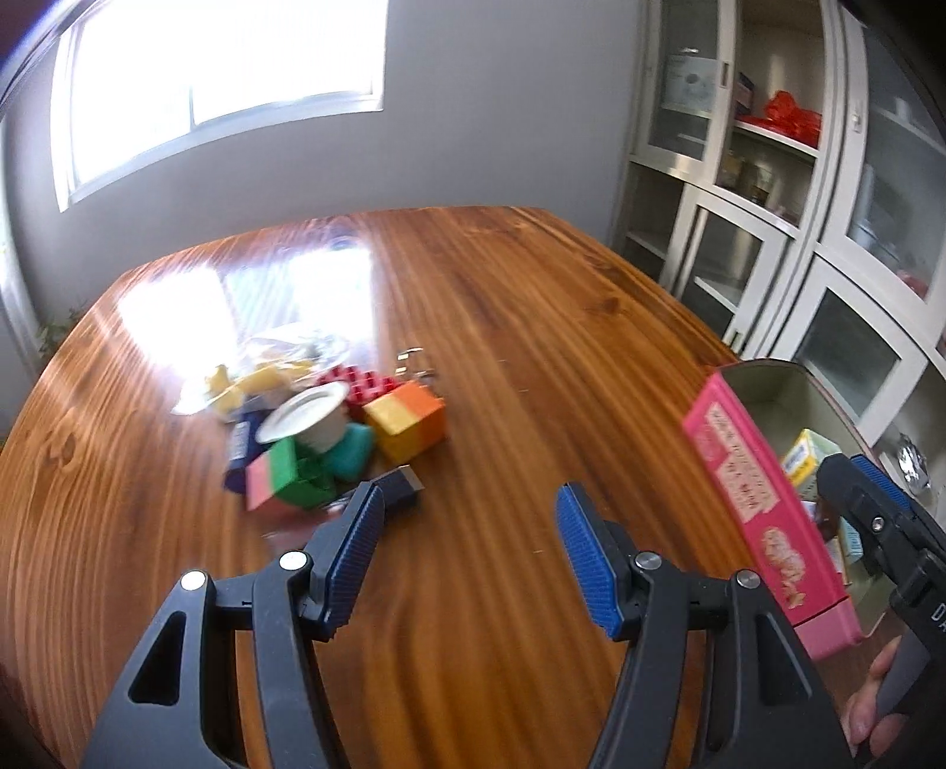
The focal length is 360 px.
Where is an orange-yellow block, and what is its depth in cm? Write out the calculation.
Position in the image: (407, 420)
Endpoints: (391, 391), (425, 451)
Apparent size = sqrt((425 - 391)^2 + (451 - 391)^2) = 69 px
True size: about 4.4 cm
Depth = focal length * true size / apparent size = 360 * 4.4 / 69 = 23.0 cm
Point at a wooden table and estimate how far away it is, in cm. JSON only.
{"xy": [502, 331], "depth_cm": 34.1}
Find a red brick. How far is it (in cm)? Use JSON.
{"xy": [360, 383], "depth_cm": 24.2}
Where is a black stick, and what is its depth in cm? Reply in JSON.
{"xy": [399, 481], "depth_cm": 19.2}
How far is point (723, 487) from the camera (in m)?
0.21
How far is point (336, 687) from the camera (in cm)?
12.4
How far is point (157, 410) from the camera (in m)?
0.24
